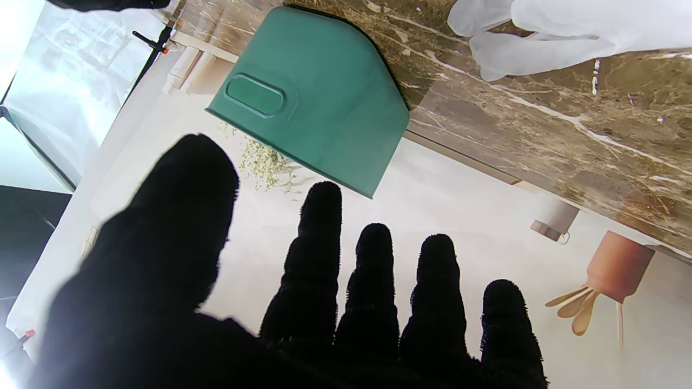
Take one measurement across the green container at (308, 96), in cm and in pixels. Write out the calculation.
Actual size ≈ 14.3 cm
Edge pixels: (287, 156), (359, 31)
Size in the image = √((359 − 287)² + (156 − 31)²) = 144 px
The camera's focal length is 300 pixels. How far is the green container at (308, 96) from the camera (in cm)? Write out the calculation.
Depth = focal length × actual size ÷ size in the image = 300 × 14.3 ÷ 144 = 29.8 cm
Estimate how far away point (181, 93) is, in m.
0.92
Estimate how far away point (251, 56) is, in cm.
31.0
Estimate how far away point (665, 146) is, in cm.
21.7
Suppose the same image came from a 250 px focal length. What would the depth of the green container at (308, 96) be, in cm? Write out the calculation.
Depth = focal length × actual size ÷ size in the image = 250 × 14.3 ÷ 144 = 24.8 cm
